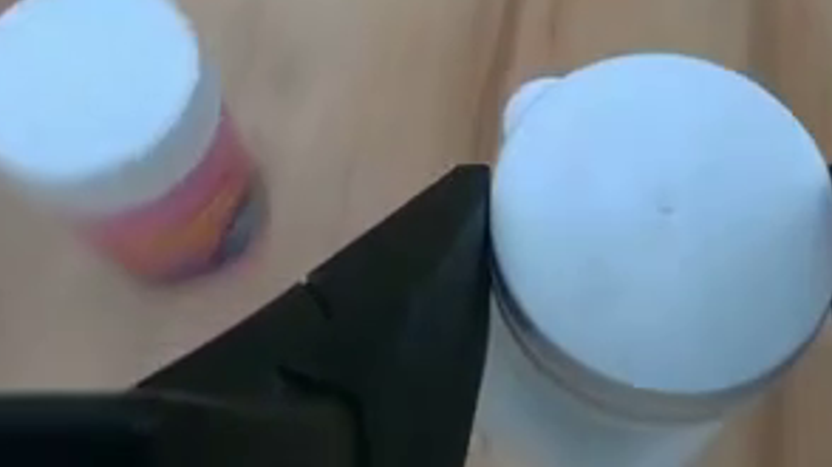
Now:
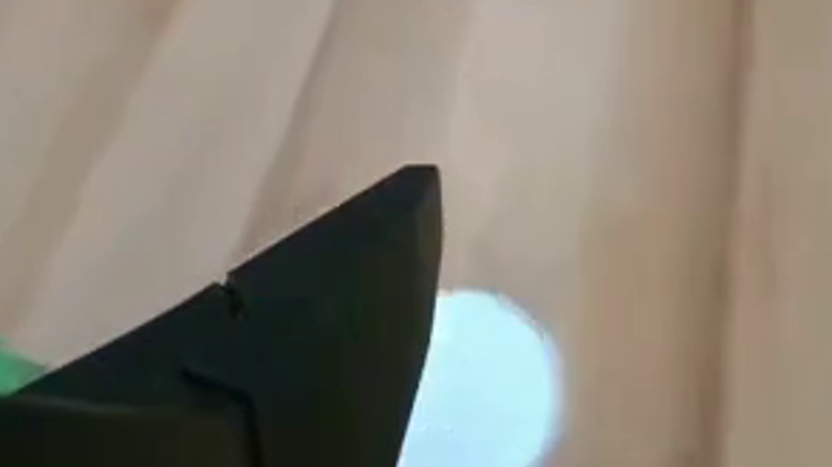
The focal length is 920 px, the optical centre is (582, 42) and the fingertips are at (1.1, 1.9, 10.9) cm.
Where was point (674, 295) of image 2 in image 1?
[454, 45]
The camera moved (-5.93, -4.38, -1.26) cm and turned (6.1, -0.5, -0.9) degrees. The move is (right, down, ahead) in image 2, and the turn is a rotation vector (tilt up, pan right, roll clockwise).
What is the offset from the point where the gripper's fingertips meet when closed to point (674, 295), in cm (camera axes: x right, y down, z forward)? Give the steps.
Same point in image 1: (454, 45)
Lens distortion: small
Without the rotation = (454, 45) rotated by (-6.1, 0.5, 0.9) degrees = (461, 141)
Disparity in x = 461 - 674 = -213 px
Pixels from centre = 461 - 582 = -121 px
Depth = (focal length · move right - pixels from centre · move ahead) / disparity = (920 · (-5.93) - (-121) · (-1.26)) / (-213) = (-5455.6 - 152.46) / (-213) = -5608.06 / (-213) = 26.3 cm
Right of the camera = (x - centre x) · depth / focal length = (674 - 582) · 26.3 / 920 = 2.6 cm
Down from the camera = (y - centre y) · depth / focal length = (295 - 42) · 26.3 / 920 = 7.2 cm
Offset = (right, down, depth) - fingertips = (2.6, 7.2, 26.3) - (1.1, 1.9, 10.9) = (1.5, 5.3, 15.4) cm
Between the fingers? no
